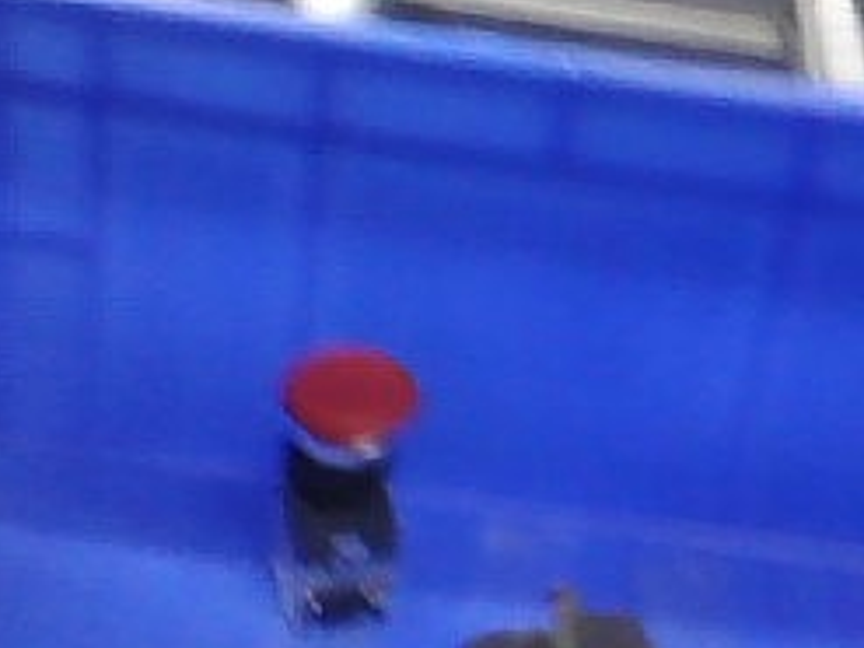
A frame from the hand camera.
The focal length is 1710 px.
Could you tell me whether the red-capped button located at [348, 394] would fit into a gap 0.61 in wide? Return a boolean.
False
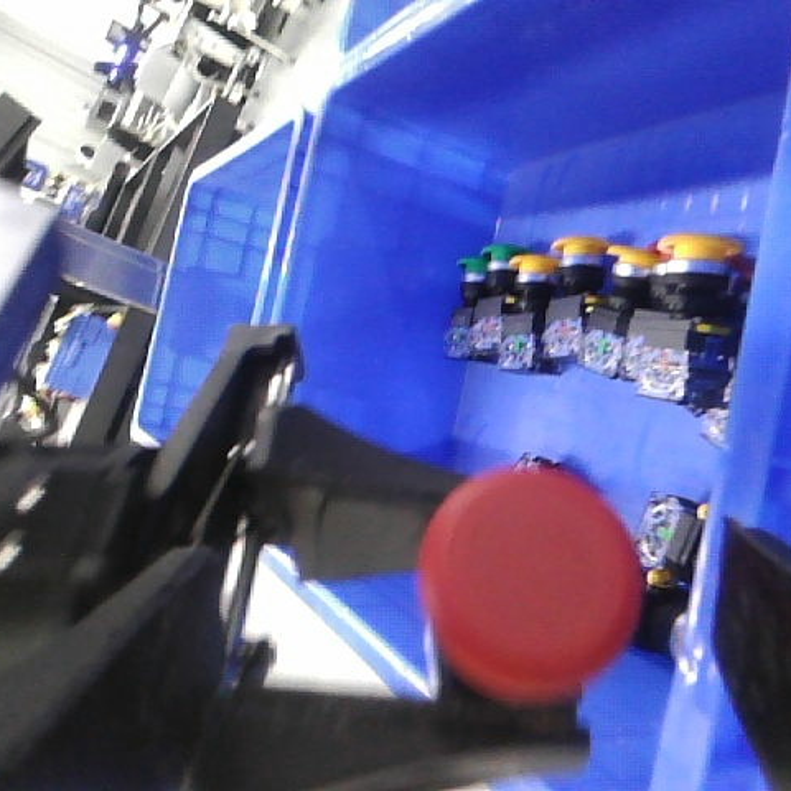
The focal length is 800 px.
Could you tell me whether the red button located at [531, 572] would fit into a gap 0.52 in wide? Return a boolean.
False
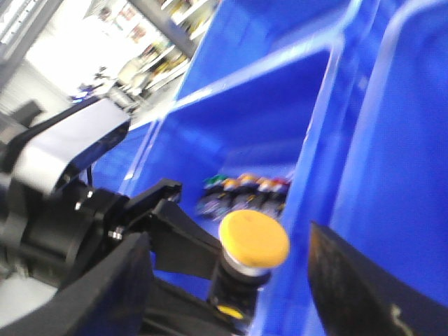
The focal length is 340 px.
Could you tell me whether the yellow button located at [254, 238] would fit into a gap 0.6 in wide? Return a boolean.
False
